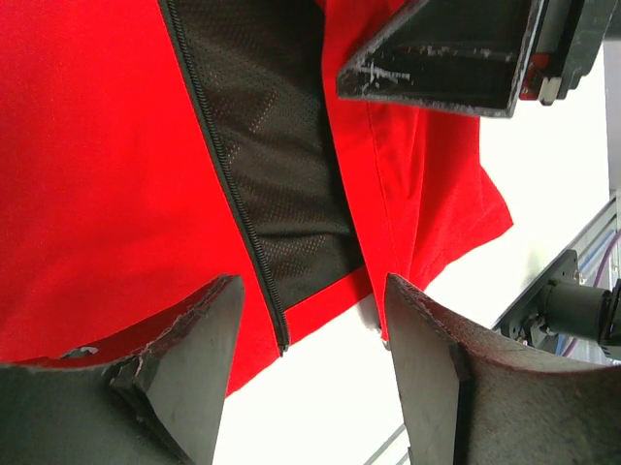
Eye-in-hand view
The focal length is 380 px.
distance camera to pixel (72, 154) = 152 millimeters.
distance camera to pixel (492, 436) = 62 millimeters.
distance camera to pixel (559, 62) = 146 millimeters.
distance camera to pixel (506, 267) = 397 millimeters.
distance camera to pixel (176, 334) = 86 millimeters.
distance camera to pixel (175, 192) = 179 millimeters.
